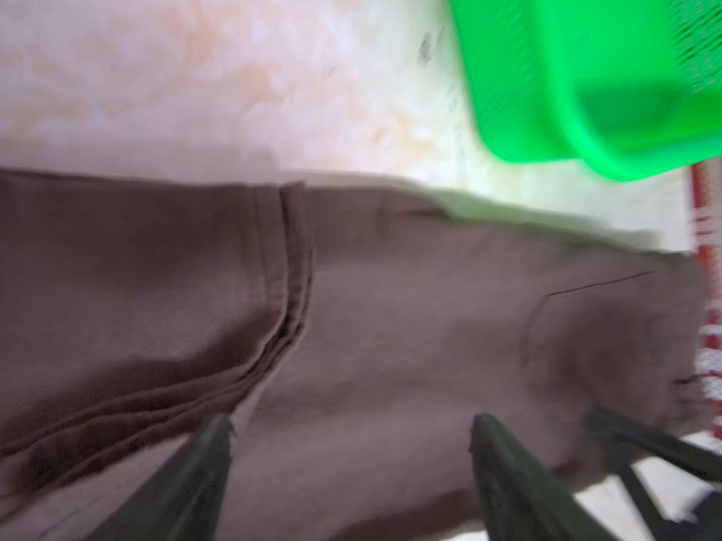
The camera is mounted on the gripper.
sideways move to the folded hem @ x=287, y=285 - 3.5 cm left
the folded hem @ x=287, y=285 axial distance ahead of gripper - 9.6 cm
